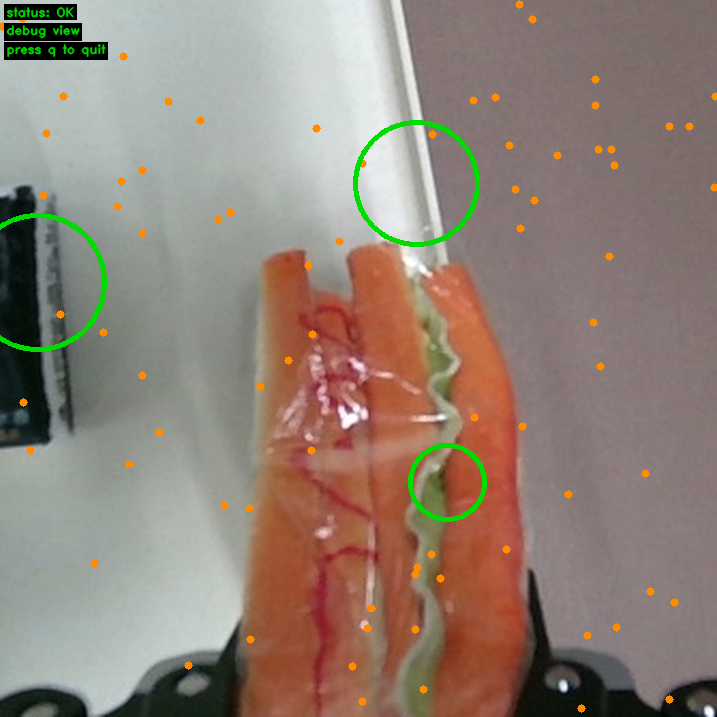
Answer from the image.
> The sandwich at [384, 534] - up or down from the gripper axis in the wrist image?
Up.
